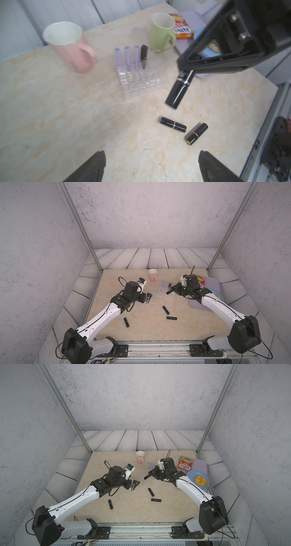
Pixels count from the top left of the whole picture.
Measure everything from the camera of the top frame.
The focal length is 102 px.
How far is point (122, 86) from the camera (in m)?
0.330
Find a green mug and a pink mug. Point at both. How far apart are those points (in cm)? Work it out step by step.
Green mug: at (160, 33), depth ≈ 33.7 cm
Pink mug: at (71, 47), depth ≈ 24.2 cm
Difference across the image ≈ 24.0 cm
Depth difference = 33.7 − 24.2 = 9.5 cm
Total distance = √(difference across the image² + depth difference²) = √(24.0² + 9.5²) = 25.8 cm
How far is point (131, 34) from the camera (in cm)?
44.0
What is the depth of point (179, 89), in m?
0.126
